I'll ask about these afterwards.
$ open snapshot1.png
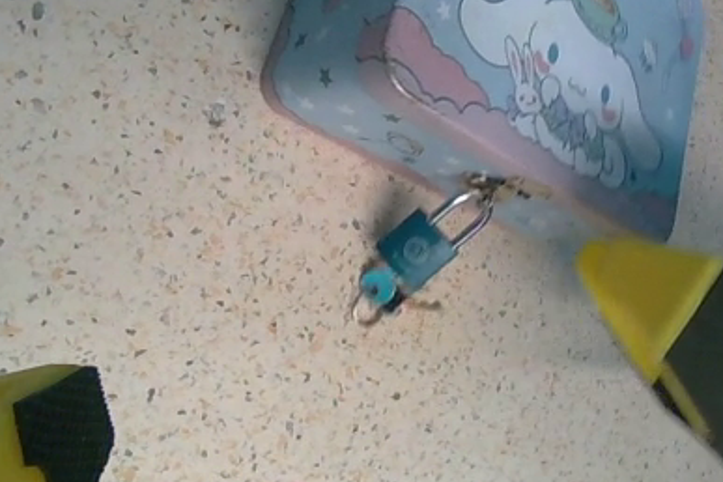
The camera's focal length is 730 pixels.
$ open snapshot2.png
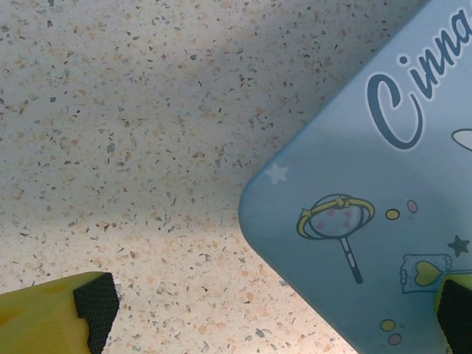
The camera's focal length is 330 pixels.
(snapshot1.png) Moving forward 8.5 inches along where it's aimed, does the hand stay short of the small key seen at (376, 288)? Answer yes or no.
No.
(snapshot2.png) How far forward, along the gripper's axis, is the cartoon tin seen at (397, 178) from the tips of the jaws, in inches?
0.6
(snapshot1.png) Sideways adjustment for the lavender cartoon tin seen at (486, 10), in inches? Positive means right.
+0.3
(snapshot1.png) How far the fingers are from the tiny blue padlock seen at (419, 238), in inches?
7.9
